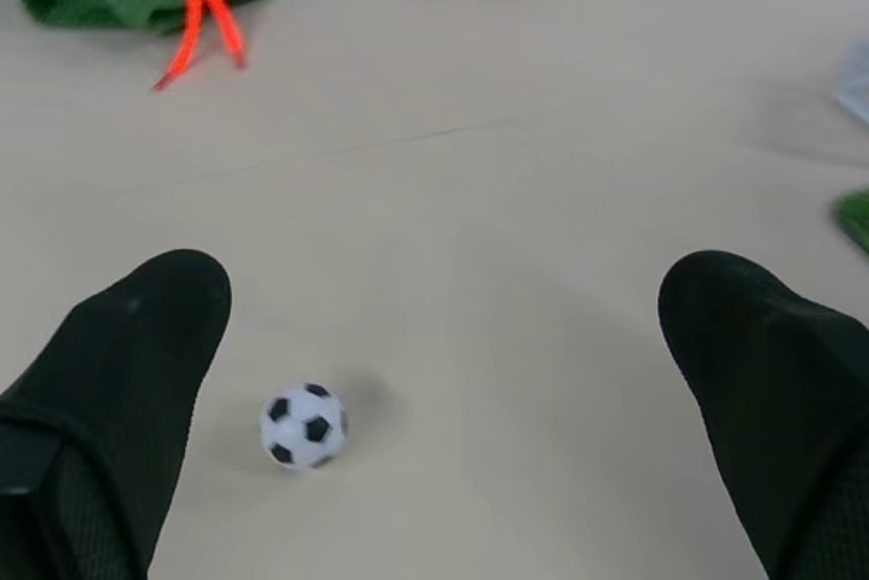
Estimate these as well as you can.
Find the true width of the soccer ball.
Answer: 2.3 centimetres
